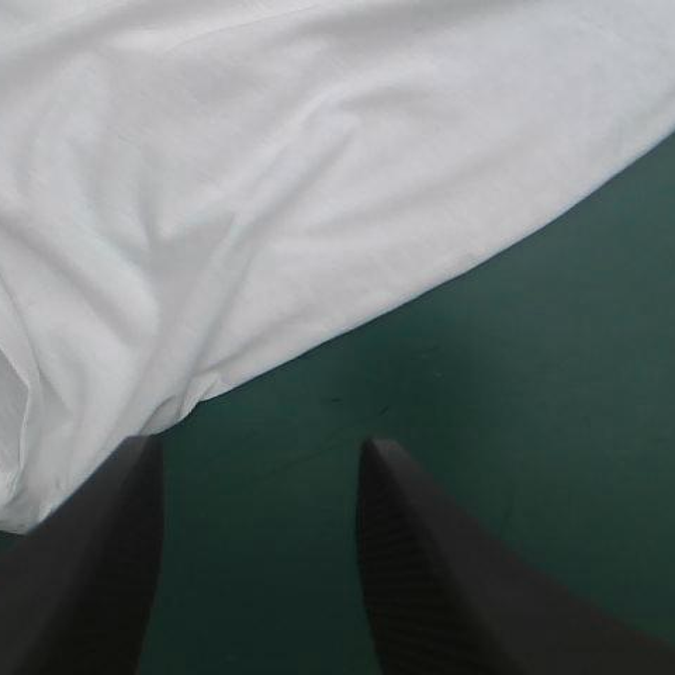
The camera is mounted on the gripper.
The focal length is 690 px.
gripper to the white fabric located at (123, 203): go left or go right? Left.
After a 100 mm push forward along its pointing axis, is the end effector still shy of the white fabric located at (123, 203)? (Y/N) Y.
